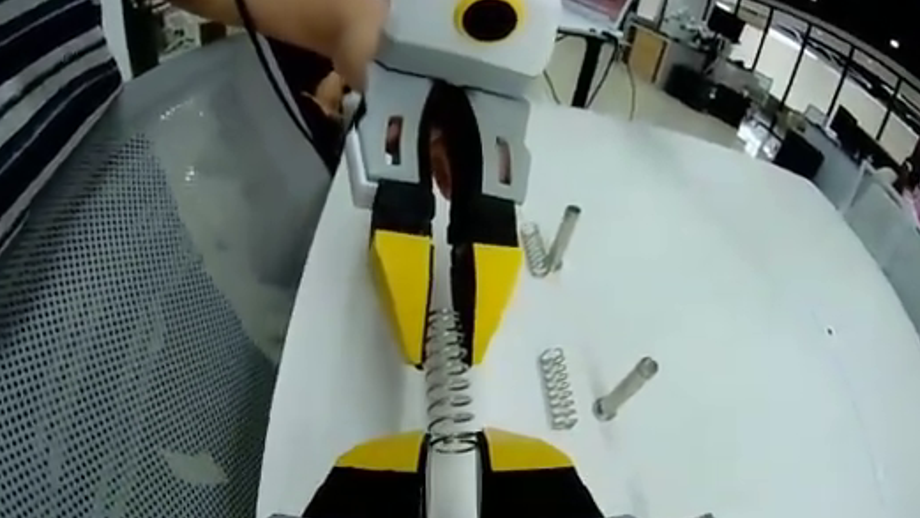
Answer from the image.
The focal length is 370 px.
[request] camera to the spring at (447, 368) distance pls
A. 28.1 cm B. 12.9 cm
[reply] B
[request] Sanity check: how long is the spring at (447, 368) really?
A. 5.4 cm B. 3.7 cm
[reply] A
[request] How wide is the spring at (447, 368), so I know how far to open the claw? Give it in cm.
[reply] 1.5 cm
